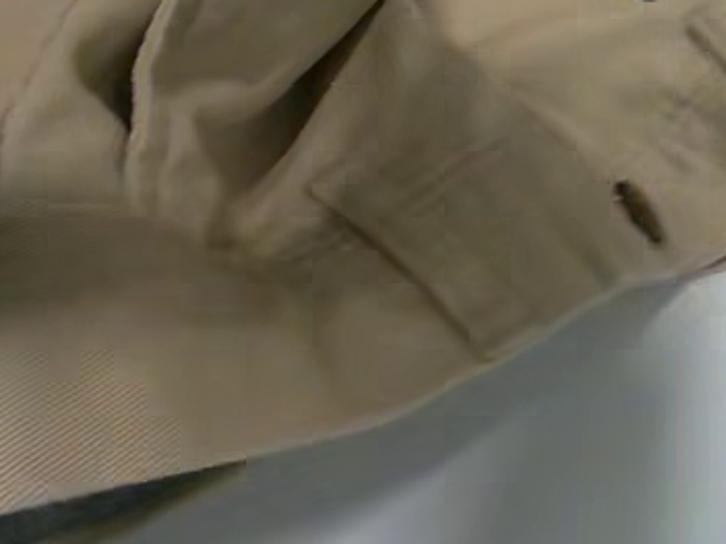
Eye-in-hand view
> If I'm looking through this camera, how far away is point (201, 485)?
17.4 cm.
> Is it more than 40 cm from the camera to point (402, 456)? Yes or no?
No.
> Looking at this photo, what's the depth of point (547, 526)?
16.9 cm from the camera.
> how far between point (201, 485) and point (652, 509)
Looks like 9.1 cm.
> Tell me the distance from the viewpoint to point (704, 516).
Maybe 17.1 cm.
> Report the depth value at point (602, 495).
17.3 cm.
